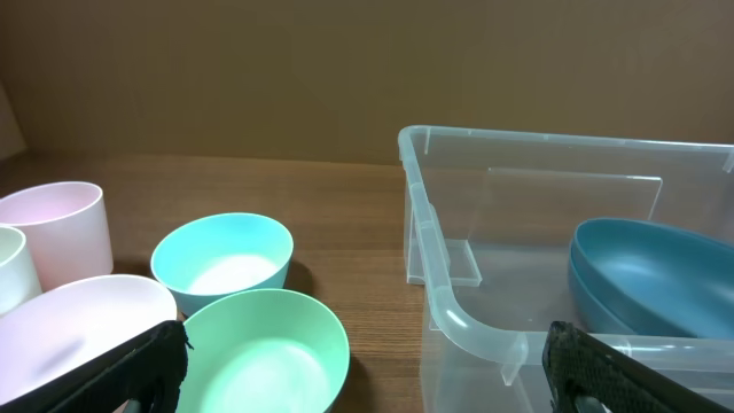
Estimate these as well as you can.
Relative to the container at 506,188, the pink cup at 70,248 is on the left in the image.
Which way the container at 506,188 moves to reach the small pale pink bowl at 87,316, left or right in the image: left.
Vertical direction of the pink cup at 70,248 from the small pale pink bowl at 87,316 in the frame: up
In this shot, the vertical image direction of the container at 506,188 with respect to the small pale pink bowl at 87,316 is up.
